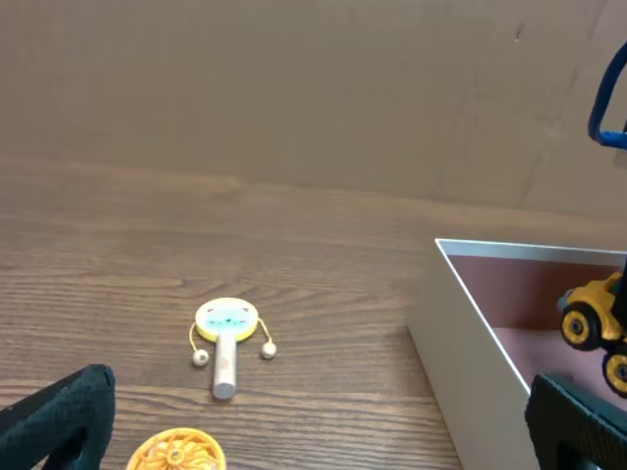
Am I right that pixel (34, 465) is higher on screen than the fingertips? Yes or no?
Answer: no
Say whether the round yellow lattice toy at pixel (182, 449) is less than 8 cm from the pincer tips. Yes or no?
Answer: no
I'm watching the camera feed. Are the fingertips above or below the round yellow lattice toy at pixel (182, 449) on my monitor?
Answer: above
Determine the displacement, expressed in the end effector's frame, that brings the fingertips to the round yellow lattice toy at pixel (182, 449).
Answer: left 7.6 cm, down 13.1 cm, forward 8.2 cm
